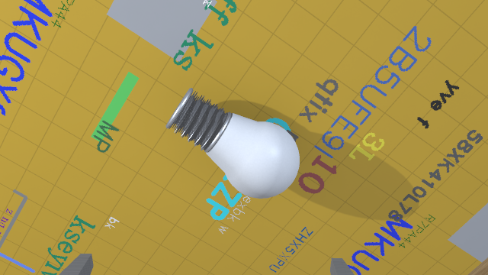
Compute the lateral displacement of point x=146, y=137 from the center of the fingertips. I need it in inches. left: 2 inches
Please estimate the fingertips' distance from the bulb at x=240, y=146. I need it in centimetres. ~7 centimetres
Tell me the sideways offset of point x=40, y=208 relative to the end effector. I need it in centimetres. left: 12 centimetres
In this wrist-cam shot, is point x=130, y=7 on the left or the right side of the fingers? left
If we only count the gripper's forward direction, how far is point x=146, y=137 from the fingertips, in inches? ~4 inches
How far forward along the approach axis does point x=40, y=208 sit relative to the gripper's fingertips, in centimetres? ~11 centimetres
